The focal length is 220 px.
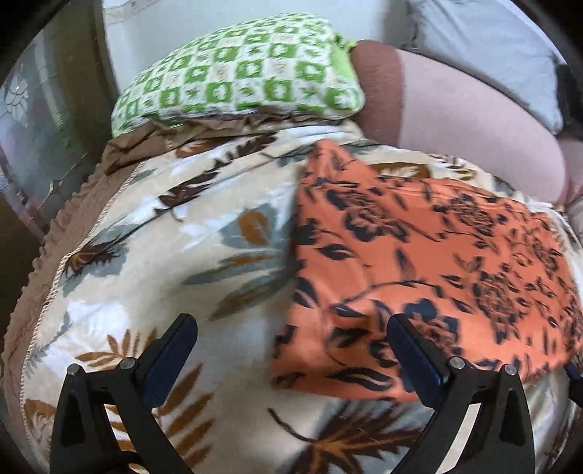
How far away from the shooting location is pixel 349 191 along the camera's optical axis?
20.8 cm

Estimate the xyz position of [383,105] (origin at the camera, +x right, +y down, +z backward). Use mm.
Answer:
(178, -279, -337)

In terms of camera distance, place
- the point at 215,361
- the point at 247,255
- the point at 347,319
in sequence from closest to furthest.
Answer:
the point at 347,319 → the point at 215,361 → the point at 247,255

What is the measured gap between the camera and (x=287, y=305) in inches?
6.94

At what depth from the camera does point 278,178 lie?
26.9 cm

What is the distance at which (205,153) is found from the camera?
0.286 metres

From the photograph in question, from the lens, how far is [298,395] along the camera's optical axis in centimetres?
13.3

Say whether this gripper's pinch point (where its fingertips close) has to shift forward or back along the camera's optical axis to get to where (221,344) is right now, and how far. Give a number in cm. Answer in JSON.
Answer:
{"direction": "forward", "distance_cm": 2.5}

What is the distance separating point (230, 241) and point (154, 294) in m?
0.092

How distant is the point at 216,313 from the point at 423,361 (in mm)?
152

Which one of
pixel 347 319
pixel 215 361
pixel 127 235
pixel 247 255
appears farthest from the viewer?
pixel 127 235

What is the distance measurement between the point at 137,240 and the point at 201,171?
119mm

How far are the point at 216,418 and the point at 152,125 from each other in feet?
1.359

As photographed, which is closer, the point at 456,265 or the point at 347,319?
the point at 347,319

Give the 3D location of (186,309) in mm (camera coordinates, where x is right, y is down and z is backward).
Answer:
(-89, 50, -173)

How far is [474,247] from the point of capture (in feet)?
0.555

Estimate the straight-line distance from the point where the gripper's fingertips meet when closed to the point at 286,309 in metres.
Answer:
0.045

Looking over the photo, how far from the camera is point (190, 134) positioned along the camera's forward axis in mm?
302

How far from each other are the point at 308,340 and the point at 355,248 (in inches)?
2.83

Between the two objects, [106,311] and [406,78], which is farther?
[406,78]

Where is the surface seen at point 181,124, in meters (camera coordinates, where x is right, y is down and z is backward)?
(-0.180, -0.208, -0.294)

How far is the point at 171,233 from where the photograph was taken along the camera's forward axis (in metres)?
0.224

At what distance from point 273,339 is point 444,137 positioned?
0.474 m

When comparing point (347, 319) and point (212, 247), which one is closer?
point (347, 319)

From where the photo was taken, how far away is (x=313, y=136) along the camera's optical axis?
0.309 meters

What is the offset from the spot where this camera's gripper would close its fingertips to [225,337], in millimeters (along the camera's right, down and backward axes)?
(-50, 32, -28)

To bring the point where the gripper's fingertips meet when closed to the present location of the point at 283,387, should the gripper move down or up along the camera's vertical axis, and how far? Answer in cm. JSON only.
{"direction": "down", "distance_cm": 5.6}
